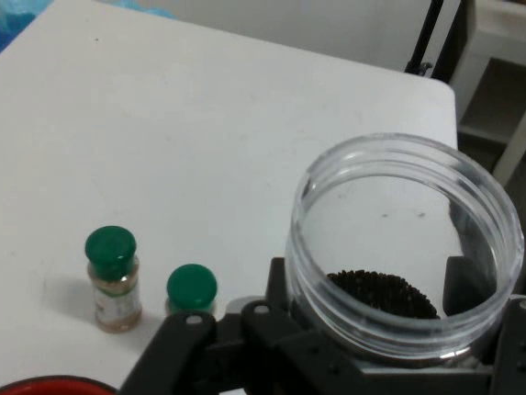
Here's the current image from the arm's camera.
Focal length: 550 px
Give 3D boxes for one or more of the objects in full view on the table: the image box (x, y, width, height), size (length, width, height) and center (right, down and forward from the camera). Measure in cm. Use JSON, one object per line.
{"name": "spice jar with green lid", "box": [85, 226, 56, 107], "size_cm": [3.5, 3.3, 10.2], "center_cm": [-11.7, 7.2, 45.0]}

